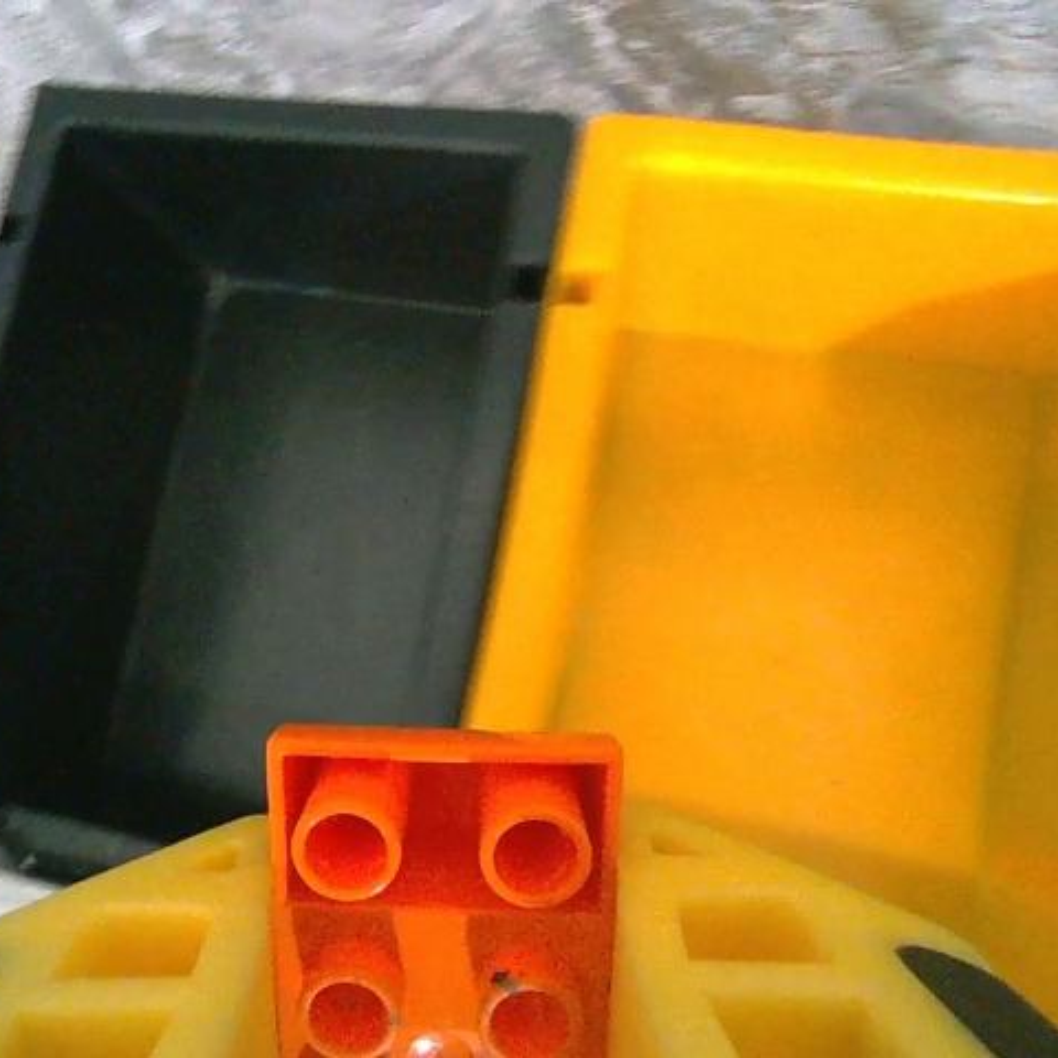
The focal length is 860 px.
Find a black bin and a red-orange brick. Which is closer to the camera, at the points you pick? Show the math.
Black bin: pixel (274, 508), depth ~ 24.1 cm
Red-orange brick: pixel (446, 851), depth ~ 7.7 cm
Comparison: 7.7 < 24.1
Closer: red-orange brick
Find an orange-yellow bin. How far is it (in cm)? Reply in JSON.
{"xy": [823, 530], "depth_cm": 21.0}
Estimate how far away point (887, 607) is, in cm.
20.5
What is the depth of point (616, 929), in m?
0.068
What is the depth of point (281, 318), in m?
0.250
